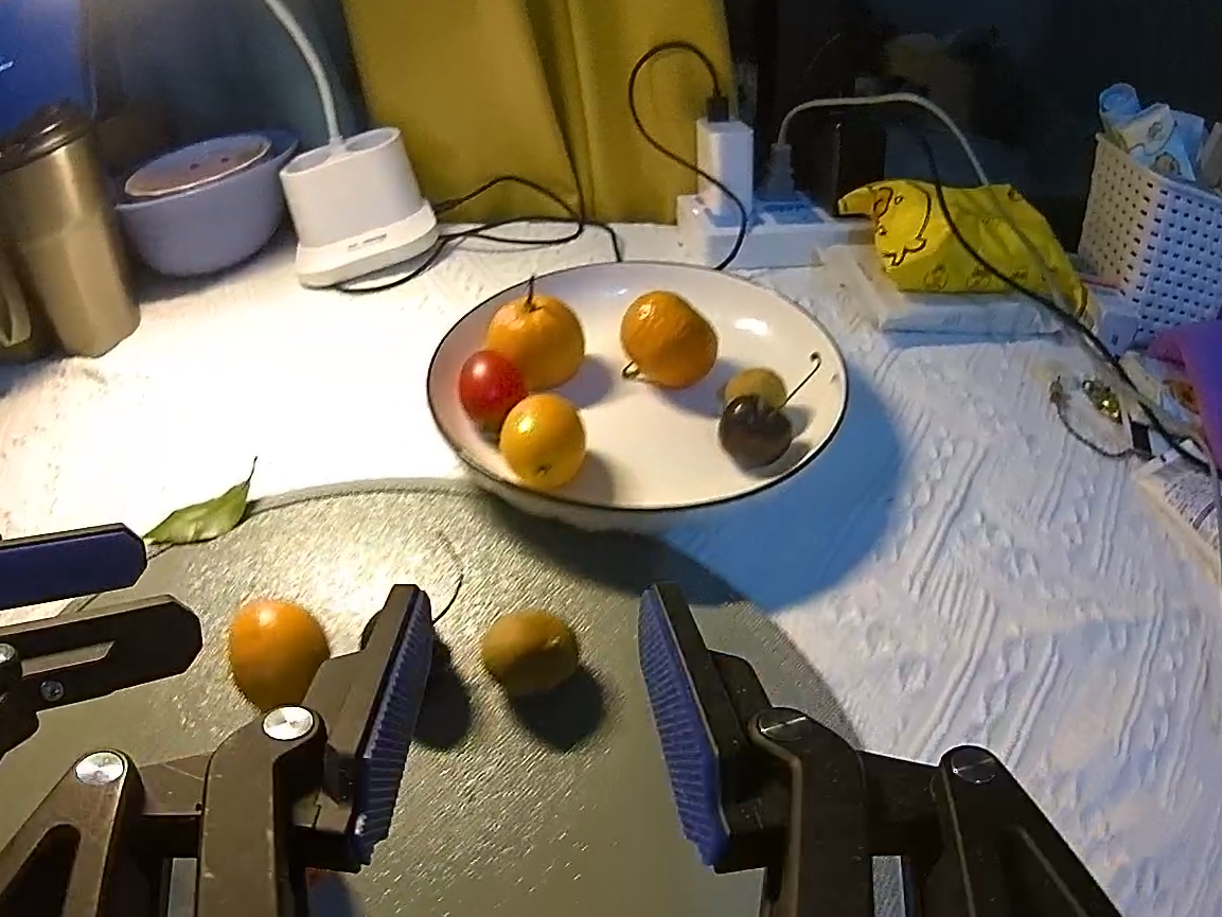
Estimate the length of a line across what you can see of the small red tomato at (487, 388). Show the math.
True span ≈ 2.6 cm
Edge pixels: (468, 411), (509, 362)
Apparent span = √((509 − 468)² + (411 − 362)²) = 64 px
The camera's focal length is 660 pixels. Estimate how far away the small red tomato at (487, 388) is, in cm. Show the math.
Depth = focal length × true span ÷ apparent span = 660 × 2.6 ÷ 64 = 26.8 cm
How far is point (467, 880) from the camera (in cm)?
14.3
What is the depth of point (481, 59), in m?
0.385
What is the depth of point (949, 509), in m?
0.223
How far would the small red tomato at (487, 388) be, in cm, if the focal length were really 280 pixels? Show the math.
Depth = focal length × true span ÷ apparent span = 280 × 2.6 ÷ 64 = 11.4 cm
